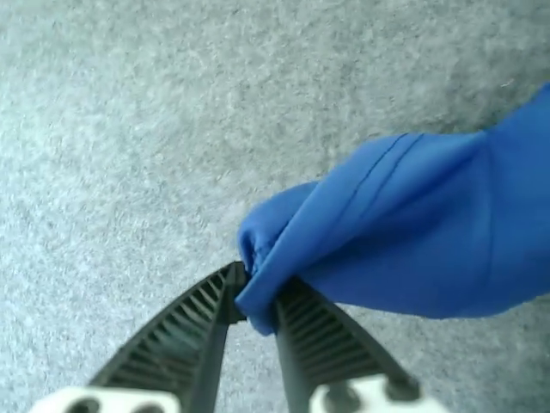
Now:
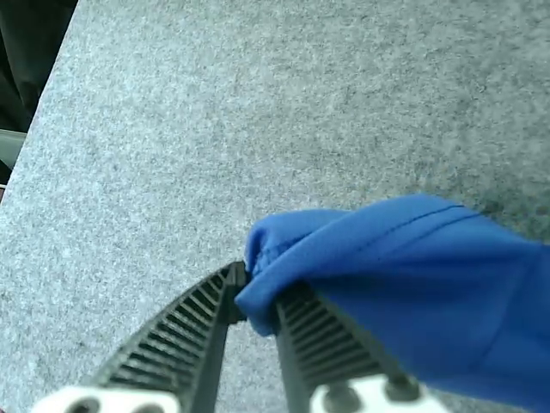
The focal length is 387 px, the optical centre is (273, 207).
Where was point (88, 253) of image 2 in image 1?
[49, 315]
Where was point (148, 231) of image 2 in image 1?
[98, 277]
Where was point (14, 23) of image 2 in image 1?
out of view
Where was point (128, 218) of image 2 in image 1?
[76, 269]
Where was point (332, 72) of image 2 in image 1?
[222, 73]
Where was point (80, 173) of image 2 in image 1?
[19, 240]
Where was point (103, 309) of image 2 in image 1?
[79, 364]
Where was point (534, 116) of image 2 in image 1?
[410, 61]
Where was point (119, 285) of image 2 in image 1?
[86, 336]
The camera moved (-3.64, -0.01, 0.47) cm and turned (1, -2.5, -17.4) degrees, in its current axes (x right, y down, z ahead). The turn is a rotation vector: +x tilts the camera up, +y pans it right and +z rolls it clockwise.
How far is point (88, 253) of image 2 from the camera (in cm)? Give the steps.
Same point in image 1: (49, 315)
Lens distortion: small
With the camera's turn undone = (49, 315) rotated by (-1, 2.5, 17.4) degrees = (48, 251)
Shift in x = 48 - 88 = -40 px
Pixels from centre = 48 - 273 = -225 px
Depth = (focal length * move right - pixels from centre * move ahead) / shift = (387 * (-3.64) - (-225) * 0.47) / (-40) = (-1408.68 - (-105.75)) / (-40) = -1302.93 / (-40) = 32.6 cm
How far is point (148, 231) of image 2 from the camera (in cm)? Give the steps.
Same point in image 1: (98, 277)
Lens distortion: small
With the camera's turn undone = (98, 277) rotated by (-1, 2.5, 17.4) degrees = (104, 230)
Shift in x = 104 - 148 = -44 px
Pixels from centre = 104 - 273 = -169 px
Depth = (focal length * move right - pixels from centre * move ahead) / shift = (387 * (-3.64) - (-169) * 0.47) / (-44) = (-1408.68 - (-79.43)) / (-44) = -1329.25 / (-44) = 30.2 cm
